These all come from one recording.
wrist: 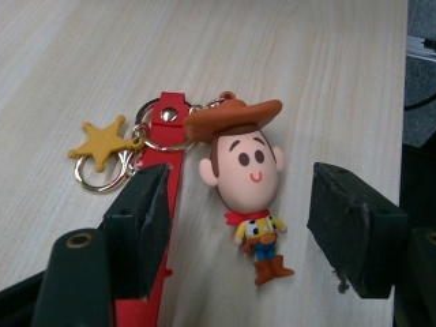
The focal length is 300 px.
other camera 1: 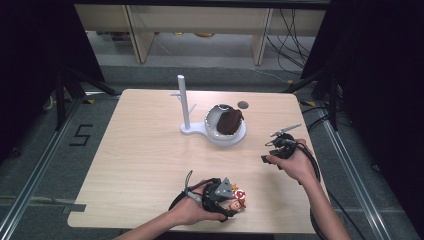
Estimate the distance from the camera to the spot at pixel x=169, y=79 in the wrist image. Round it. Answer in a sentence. That's 6 inches.
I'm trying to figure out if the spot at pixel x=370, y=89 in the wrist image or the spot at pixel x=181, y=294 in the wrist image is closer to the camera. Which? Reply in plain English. The spot at pixel x=181, y=294 in the wrist image, it seems.
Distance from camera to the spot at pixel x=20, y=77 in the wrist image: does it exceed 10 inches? nope
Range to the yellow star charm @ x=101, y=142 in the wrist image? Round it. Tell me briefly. Depth: 5 inches.
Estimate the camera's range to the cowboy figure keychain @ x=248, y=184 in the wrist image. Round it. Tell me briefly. Approximately 4 inches.
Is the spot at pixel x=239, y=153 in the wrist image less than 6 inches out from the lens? yep
